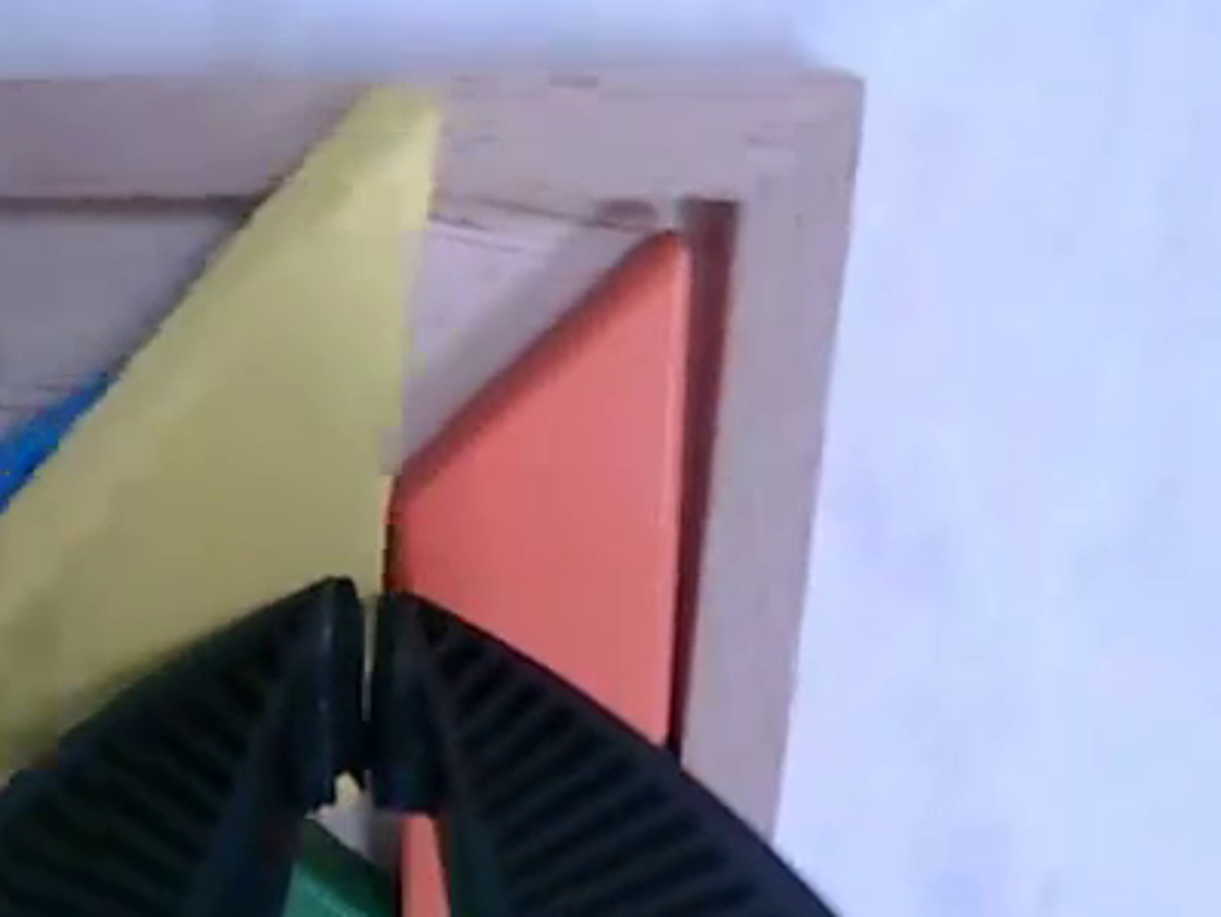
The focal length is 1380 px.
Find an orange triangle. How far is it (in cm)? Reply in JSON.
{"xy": [535, 525], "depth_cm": 12.3}
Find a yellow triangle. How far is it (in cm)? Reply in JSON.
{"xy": [222, 486], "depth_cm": 12.0}
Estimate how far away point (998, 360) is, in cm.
12.5
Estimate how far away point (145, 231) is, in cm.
12.1
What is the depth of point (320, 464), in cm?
12.1
